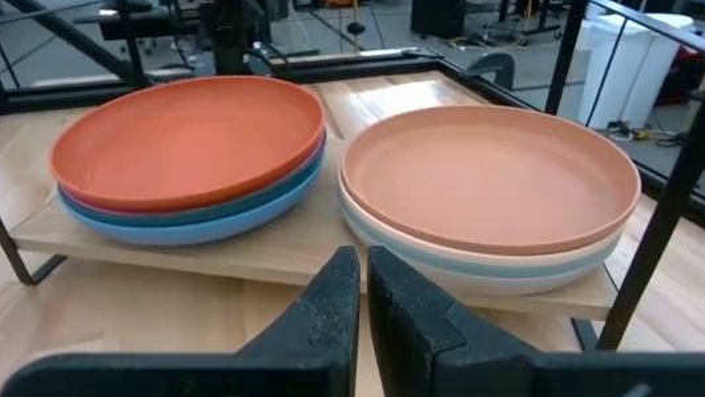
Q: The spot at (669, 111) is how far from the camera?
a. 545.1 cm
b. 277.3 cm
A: b
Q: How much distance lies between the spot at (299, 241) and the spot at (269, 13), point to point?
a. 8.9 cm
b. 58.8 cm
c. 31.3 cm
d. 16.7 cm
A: c
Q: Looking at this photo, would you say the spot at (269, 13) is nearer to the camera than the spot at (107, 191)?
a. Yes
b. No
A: b
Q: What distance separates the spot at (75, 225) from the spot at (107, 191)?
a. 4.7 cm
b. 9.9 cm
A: a
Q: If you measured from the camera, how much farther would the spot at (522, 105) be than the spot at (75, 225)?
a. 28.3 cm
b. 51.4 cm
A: a
